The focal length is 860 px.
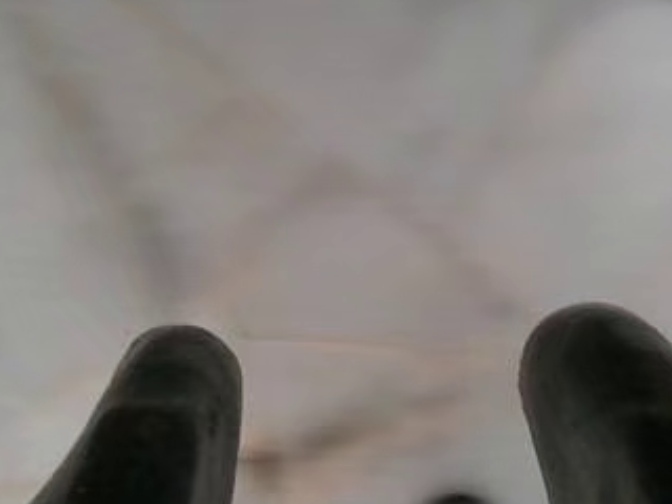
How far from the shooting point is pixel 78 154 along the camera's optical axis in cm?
75.5

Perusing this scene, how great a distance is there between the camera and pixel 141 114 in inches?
29.95

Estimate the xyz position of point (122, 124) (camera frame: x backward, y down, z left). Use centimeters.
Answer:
(-75.9, -11.0, 18.7)

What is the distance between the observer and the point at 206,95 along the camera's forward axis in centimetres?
76.4

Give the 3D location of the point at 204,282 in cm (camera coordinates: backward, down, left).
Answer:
(-70.7, 2.7, 10.8)

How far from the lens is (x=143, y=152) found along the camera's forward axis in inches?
29.59

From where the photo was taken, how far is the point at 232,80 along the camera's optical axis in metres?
0.767

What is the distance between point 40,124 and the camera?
2.503 ft

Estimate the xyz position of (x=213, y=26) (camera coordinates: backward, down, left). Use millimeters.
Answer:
(-779, -199, 109)

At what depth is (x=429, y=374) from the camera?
25.32 inches

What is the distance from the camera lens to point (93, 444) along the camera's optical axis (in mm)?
73

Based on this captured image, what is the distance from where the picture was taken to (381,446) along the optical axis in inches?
24.92

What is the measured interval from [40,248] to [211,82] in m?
0.207
